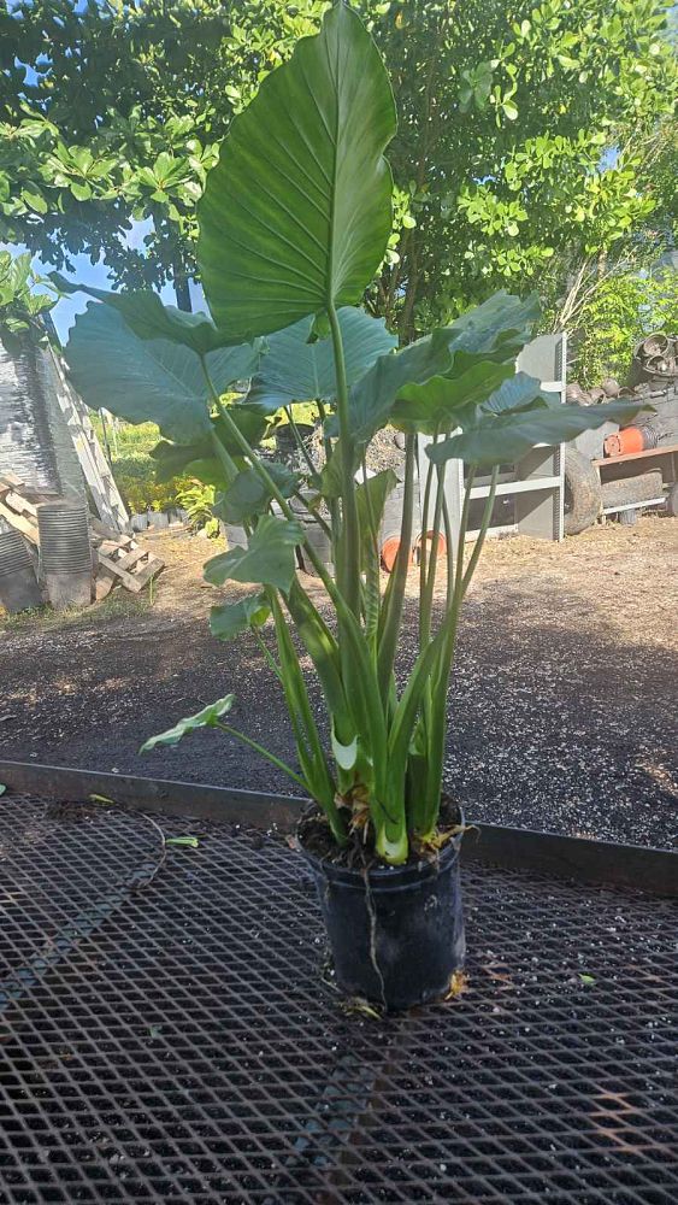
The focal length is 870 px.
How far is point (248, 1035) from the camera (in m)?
1.54
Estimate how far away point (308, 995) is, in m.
1.64
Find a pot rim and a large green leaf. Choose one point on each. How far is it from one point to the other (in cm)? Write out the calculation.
Pot rim: at (384, 871), depth ≈ 155.9 cm
Large green leaf: at (528, 431), depth ≈ 134.0 cm
Gap in the image plane ≈ 77.6 cm
Depth gap = 155.9 − 134.0 = 21.9 cm
Total distance = √(gap in the image plane² + depth gap²) = √(77.6² + 21.9²) = 80.6 cm
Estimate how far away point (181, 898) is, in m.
1.95
